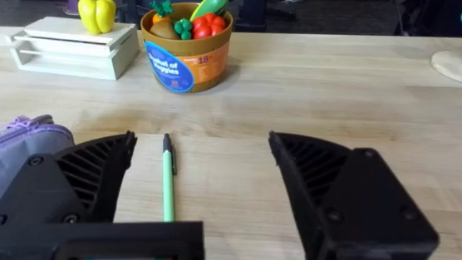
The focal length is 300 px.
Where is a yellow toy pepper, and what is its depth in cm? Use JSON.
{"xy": [97, 7], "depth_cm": 48.4}
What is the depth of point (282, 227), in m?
0.30
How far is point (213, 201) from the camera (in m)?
0.33
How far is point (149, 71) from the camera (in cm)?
52.7
